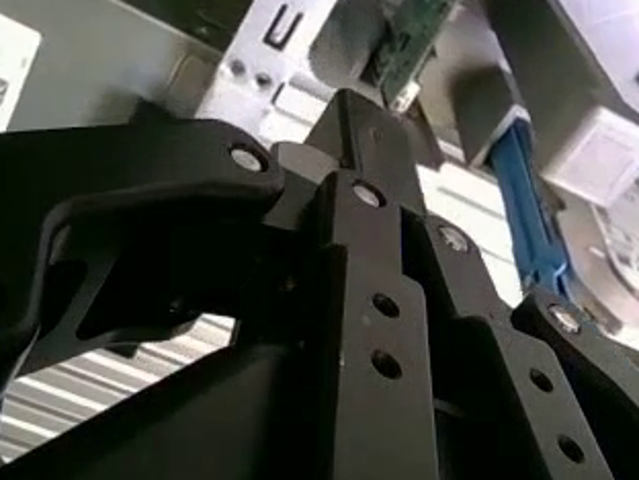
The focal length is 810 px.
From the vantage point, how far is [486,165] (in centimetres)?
36.0

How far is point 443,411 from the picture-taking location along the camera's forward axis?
0.094m

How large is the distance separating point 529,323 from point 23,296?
7.1 cm

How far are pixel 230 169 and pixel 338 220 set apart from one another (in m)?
0.016

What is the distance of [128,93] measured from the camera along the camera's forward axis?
0.216 m

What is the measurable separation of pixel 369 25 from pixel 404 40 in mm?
37

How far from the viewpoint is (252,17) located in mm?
187

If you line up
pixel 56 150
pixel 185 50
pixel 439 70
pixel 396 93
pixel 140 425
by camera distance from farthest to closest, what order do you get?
pixel 439 70 → pixel 396 93 → pixel 185 50 → pixel 56 150 → pixel 140 425

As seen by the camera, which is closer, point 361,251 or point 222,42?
point 361,251

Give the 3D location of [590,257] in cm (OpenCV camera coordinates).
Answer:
(10.0, 0.6, 29.9)

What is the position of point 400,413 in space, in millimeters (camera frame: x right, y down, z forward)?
(8, 16, 78)

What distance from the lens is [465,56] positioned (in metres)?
0.366

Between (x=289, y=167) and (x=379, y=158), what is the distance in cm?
1.6

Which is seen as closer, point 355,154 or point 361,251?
point 361,251

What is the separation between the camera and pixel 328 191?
0.386 ft

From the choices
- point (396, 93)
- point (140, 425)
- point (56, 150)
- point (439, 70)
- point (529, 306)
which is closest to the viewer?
point (140, 425)

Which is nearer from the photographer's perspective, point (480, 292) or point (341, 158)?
point (480, 292)

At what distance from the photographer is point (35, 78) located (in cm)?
21.5

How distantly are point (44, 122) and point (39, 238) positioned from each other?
0.501ft

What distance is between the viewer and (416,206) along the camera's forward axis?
128mm

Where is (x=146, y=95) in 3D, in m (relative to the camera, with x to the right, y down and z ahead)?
(-0.047, -0.039, 0.217)

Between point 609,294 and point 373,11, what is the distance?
0.150 metres

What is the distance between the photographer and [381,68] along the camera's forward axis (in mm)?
319
